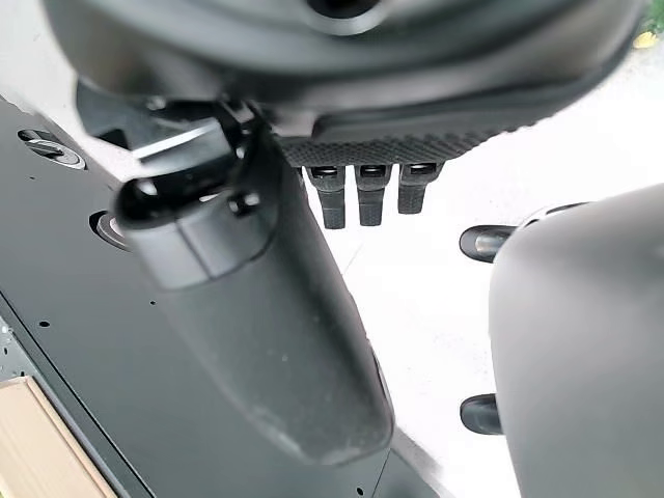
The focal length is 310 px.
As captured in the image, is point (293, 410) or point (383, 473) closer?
point (293, 410)

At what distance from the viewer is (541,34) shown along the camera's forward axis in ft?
0.143

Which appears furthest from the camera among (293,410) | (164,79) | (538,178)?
(538,178)

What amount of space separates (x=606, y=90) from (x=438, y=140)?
0.628 m

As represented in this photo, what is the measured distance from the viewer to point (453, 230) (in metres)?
0.570

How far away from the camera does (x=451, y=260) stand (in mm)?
573

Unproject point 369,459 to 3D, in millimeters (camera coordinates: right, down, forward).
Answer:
(72, 352, 541)

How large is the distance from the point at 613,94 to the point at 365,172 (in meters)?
0.595

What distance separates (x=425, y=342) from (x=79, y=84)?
24.32 inches

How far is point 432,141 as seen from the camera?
2.81 inches

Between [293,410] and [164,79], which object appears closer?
[164,79]

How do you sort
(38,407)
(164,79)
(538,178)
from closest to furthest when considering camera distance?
1. (164,79)
2. (38,407)
3. (538,178)

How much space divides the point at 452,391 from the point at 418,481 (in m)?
0.173

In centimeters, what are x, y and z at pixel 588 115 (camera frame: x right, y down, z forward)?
(41.6, -22.7, 49.0)

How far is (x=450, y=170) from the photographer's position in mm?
568

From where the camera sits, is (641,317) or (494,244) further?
(494,244)

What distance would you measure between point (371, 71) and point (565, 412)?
0.669 ft

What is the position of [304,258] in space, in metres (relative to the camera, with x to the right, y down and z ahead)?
(-0.005, 0.000, 0.064)

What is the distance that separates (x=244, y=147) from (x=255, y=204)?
0.034ft

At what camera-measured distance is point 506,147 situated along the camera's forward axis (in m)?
0.534

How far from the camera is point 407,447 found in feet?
2.014

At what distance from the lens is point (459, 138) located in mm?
68

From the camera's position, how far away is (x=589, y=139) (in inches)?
19.34
